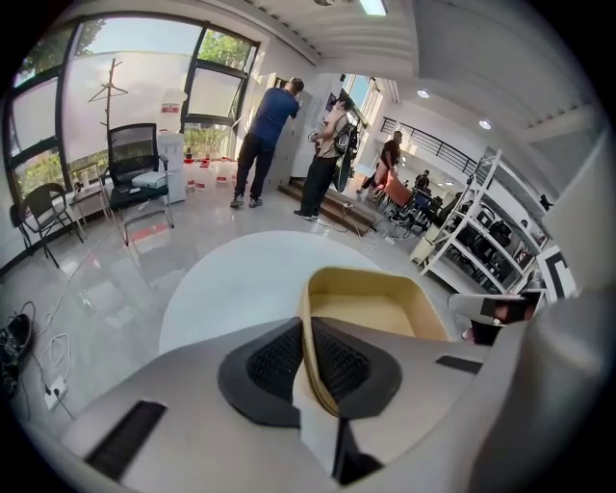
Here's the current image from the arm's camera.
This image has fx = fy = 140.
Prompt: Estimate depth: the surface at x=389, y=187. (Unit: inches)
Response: Roughly 106.6 in.

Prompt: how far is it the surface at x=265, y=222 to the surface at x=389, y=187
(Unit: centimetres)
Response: Roughly 272.2 cm.

